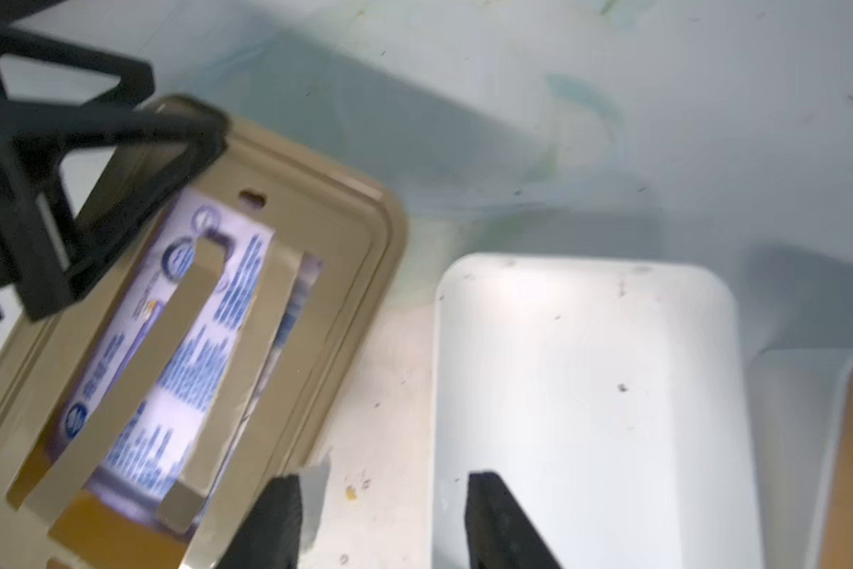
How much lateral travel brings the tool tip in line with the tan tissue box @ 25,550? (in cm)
13.3 left
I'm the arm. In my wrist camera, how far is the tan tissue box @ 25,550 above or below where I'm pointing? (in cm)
9.9 down
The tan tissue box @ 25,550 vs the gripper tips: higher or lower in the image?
lower
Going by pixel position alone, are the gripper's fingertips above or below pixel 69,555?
above
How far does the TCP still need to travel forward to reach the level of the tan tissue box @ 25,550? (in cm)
4.7
